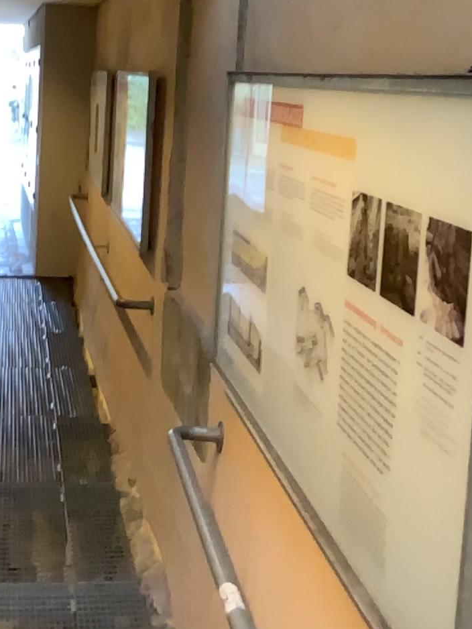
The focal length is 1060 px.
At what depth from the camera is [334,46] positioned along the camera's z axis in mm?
2268

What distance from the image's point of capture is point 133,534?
182 inches

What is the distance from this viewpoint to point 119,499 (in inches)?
194

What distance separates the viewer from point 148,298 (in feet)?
16.2

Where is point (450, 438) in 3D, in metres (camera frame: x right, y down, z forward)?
(0.30, 0.17, 1.53)

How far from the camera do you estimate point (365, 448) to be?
6.21 feet

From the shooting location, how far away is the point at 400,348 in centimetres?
173

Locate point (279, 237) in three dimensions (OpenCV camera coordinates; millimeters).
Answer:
(102, -179, 2491)

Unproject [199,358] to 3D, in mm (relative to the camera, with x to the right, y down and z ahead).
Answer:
(-140, 163, 4047)

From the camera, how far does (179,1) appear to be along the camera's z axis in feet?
15.4

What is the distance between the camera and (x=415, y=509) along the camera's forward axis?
5.44ft

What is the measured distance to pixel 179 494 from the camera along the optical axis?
4.18m
